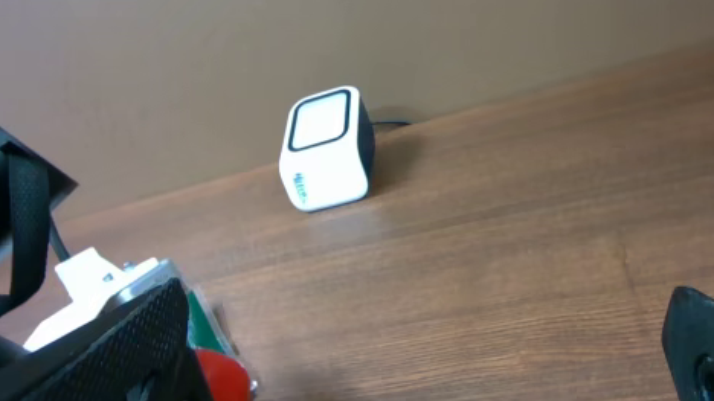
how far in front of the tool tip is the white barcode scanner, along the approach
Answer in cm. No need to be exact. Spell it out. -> thirty-eight centimetres
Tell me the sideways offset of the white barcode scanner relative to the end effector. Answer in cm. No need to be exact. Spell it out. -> left by ten centimetres
